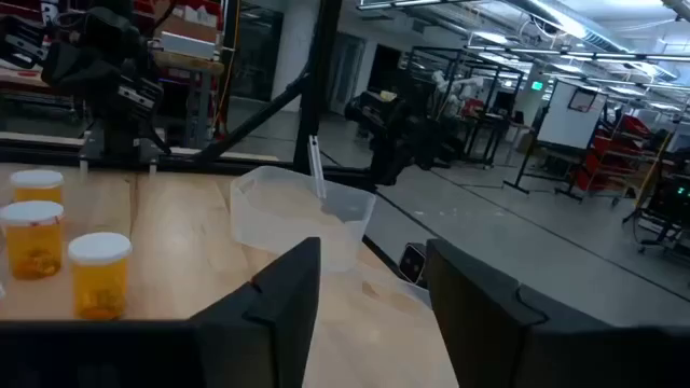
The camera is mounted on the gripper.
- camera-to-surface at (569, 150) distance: 14.0 ft
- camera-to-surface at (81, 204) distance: 1.6 ft
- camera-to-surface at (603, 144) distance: 13.5 ft
